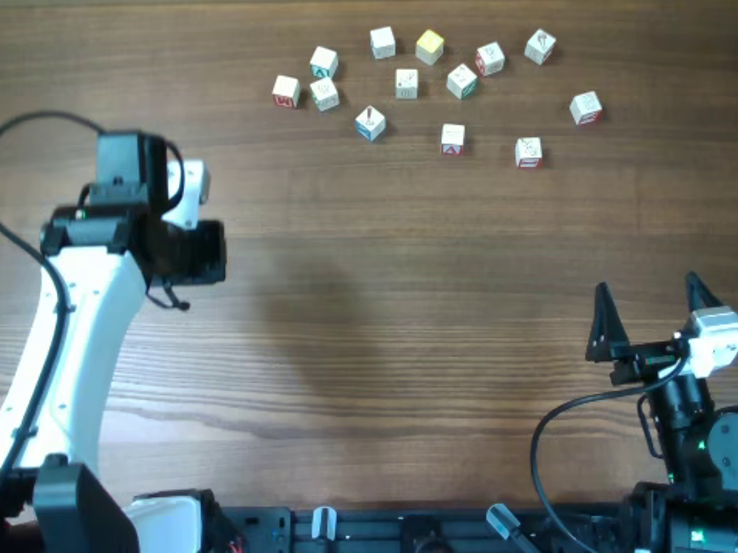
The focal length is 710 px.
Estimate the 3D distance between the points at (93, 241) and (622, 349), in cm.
47.7
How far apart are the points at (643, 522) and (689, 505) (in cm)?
4.5
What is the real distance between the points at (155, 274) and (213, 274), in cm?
8.0
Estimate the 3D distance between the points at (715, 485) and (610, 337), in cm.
15.8
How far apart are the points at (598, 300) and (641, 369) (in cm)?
9.1
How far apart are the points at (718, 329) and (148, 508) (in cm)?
56.4
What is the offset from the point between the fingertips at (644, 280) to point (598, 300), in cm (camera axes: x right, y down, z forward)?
-5.1, 2.1, -0.7
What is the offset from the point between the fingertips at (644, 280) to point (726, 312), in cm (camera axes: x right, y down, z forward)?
6.7, 3.2, -3.7
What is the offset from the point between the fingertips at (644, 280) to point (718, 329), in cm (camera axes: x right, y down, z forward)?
6.2, 4.9, -3.3
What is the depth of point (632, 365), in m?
0.674
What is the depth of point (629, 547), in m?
0.729
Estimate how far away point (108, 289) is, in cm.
50.6
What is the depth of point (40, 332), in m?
0.478
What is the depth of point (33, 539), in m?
0.447
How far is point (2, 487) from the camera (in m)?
0.421
